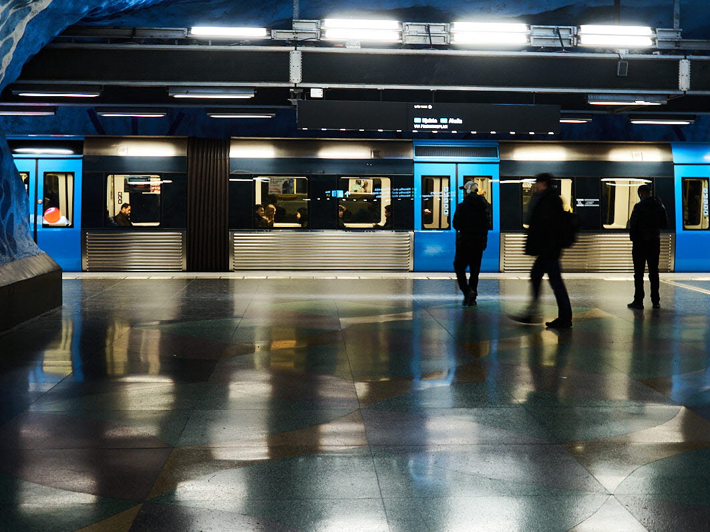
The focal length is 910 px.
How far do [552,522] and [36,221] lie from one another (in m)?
15.8

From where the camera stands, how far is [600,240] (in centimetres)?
1815

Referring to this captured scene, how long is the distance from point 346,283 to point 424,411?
9.79 metres

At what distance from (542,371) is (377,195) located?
439 inches

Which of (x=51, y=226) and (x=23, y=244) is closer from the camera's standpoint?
(x=23, y=244)

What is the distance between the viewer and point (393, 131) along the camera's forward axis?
16.3 m

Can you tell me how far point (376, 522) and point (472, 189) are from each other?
8.93 metres

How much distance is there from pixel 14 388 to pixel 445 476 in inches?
140

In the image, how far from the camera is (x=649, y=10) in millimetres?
16253

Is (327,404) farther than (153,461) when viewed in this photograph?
Yes

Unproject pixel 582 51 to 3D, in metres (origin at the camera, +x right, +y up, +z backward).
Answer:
(3.19, 3.02, -12.51)

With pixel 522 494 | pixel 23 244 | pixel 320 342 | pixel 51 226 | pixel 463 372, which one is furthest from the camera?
pixel 51 226

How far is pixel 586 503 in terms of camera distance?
3.90 m

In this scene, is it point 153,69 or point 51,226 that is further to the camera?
point 51,226

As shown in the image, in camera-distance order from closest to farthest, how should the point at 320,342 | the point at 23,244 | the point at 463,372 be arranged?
the point at 463,372 → the point at 320,342 → the point at 23,244

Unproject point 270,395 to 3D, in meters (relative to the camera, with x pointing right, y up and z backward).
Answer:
(-0.56, -0.87, -6.22)

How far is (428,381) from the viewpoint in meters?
6.70

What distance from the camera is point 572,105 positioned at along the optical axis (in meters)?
15.9

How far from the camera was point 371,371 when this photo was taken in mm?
7104

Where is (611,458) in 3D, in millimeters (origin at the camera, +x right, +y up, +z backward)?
(1304, -976, -4605)

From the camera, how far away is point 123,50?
1236cm

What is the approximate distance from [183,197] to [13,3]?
27.2ft

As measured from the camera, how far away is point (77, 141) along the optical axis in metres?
17.7
